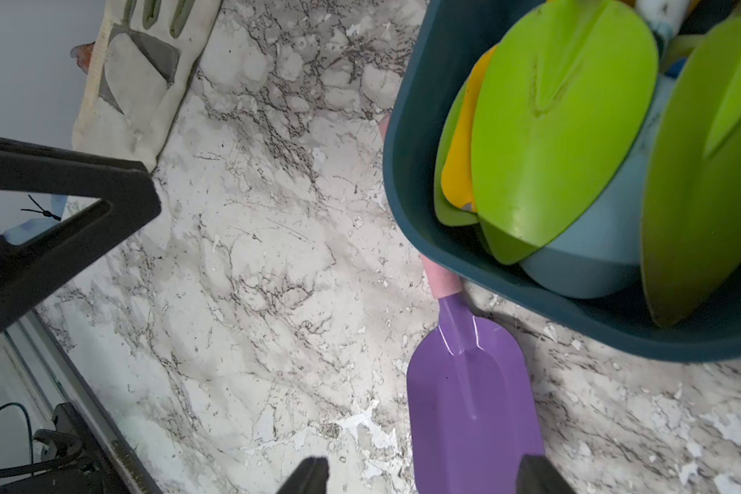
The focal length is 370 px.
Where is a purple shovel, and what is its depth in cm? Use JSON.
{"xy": [474, 421], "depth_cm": 20.0}
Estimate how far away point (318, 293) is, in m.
0.26
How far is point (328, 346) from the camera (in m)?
0.26
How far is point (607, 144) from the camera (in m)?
0.14
